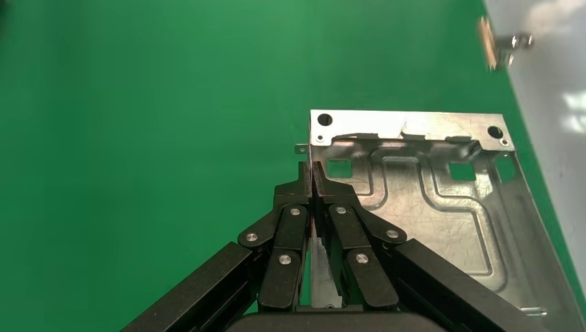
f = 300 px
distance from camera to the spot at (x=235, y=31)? I'd say 317 mm.
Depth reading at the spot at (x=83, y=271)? 242 mm.
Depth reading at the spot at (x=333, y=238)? Roughly 105 mm.
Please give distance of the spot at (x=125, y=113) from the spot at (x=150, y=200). It's about 89 mm.
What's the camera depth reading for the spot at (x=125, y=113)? The camera is 281 mm from the spot at (x=125, y=113).
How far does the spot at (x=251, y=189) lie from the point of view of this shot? That's 276 mm.
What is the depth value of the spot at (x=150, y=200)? The camera is 261 mm from the spot at (x=150, y=200).
